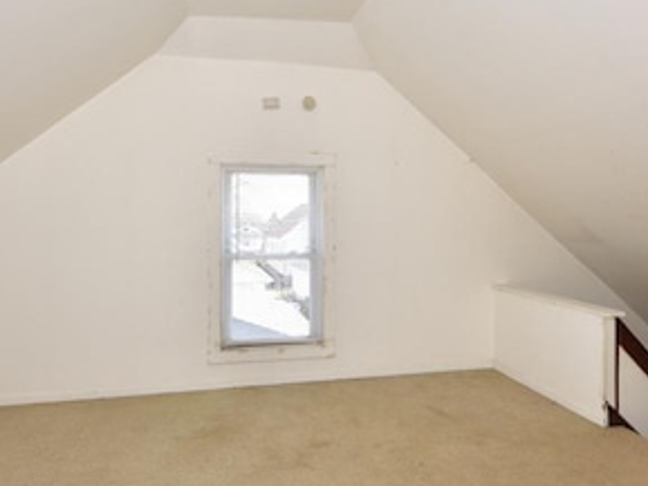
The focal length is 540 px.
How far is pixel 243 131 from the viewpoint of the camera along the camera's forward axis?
378 cm

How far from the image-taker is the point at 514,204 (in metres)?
4.32

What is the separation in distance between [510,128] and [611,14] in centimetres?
127

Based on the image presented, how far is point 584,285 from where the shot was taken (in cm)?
454

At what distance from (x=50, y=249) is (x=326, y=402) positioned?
2.05 meters

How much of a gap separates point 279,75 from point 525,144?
175 centimetres

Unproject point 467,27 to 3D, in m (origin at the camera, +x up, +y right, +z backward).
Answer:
(1.14, 0.75, -2.77)

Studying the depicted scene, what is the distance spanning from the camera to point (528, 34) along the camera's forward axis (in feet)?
8.23

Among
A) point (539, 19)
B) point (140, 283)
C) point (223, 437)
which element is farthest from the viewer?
point (140, 283)

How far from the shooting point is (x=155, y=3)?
2867mm

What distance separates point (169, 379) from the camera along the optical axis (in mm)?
3753

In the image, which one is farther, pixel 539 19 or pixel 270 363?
pixel 270 363

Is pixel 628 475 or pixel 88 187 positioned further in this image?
pixel 88 187

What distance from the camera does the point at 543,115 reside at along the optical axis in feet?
9.85

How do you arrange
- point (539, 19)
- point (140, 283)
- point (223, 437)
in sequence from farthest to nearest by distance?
1. point (140, 283)
2. point (223, 437)
3. point (539, 19)

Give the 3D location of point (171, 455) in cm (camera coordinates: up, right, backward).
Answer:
(-109, -79, -286)

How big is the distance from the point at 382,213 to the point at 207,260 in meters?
1.33

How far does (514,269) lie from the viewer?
434cm

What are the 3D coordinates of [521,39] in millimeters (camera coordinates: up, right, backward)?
(995, 954, -2566)

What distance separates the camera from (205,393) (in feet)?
12.3

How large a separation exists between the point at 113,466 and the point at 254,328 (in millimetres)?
1647

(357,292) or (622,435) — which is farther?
(357,292)

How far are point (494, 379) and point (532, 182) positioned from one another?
147 centimetres
